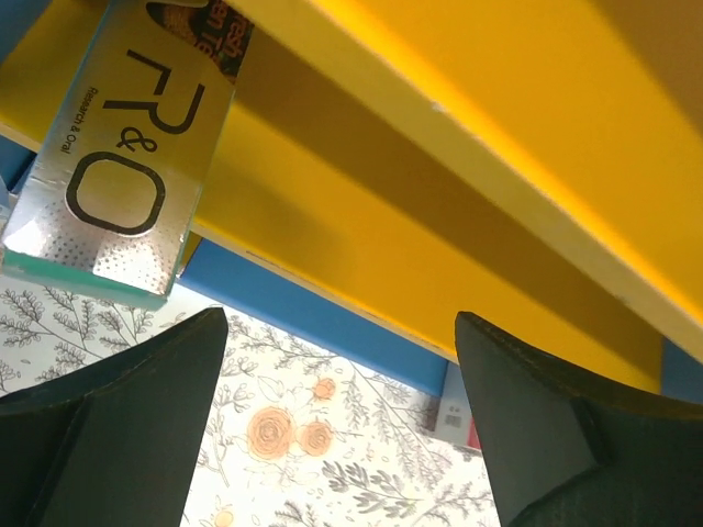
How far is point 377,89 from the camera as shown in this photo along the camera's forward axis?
81mm

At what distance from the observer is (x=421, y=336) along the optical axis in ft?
0.784

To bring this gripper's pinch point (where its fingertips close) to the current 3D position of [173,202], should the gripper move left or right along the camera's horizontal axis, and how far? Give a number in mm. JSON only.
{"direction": "left", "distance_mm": 54}

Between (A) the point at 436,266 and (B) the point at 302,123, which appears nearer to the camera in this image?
(B) the point at 302,123

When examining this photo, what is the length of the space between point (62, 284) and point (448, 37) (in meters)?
0.127

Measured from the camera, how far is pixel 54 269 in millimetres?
122

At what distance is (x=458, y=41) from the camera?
3.33 inches

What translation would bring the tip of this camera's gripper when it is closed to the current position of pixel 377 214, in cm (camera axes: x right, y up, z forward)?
(2.0, 4.7, 8.5)

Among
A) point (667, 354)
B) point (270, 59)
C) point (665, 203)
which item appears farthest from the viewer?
point (667, 354)

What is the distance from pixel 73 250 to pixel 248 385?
0.226 m

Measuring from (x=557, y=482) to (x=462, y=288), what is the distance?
0.188 m

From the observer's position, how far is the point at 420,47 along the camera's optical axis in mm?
79

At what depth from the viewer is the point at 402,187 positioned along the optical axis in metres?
0.246

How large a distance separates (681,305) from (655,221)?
25 millimetres

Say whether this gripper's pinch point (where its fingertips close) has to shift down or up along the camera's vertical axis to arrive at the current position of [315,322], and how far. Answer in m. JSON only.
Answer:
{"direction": "down", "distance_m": 0.027}

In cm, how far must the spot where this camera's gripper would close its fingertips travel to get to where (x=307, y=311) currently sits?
20.5

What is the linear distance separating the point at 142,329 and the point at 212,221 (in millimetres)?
150

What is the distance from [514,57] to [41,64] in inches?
6.65

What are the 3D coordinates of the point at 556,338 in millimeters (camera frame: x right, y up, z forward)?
(151, -50, 302)

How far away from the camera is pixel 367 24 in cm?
7.3

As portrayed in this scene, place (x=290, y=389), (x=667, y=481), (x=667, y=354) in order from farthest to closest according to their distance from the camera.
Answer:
1. (x=667, y=354)
2. (x=290, y=389)
3. (x=667, y=481)

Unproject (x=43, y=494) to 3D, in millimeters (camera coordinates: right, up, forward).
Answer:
(-45, -34, 64)

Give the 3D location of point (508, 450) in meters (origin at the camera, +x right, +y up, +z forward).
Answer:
(0.039, -0.043, 0.101)

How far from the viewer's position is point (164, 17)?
146mm

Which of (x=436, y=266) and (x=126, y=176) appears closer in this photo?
(x=126, y=176)

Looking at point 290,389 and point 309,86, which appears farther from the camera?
point 290,389

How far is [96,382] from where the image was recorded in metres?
0.082
